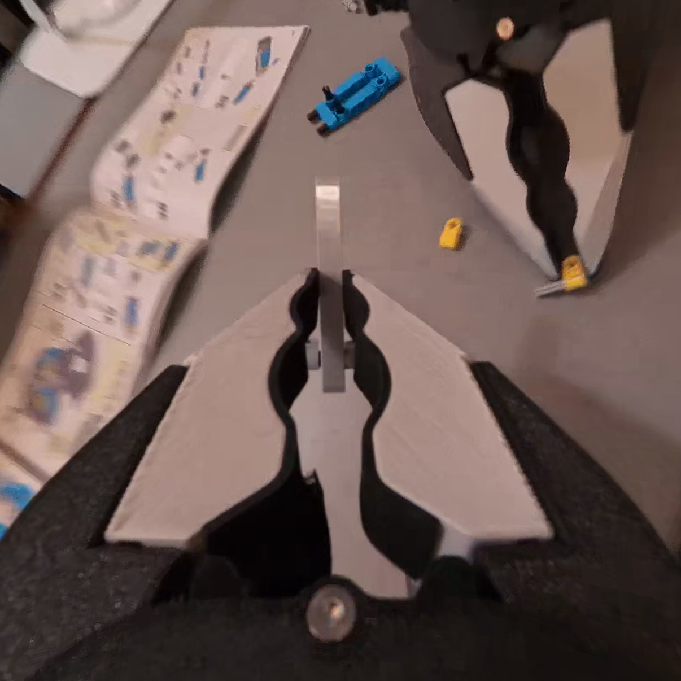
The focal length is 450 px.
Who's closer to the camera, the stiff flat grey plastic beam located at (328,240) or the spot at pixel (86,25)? the stiff flat grey plastic beam located at (328,240)
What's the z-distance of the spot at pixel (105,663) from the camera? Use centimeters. approximately 4.9 cm
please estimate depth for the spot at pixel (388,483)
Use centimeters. approximately 7.2 cm
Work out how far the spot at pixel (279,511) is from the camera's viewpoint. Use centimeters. approximately 7.3 cm
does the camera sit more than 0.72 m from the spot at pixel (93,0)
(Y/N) N
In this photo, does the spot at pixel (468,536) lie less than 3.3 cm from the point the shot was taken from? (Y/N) N
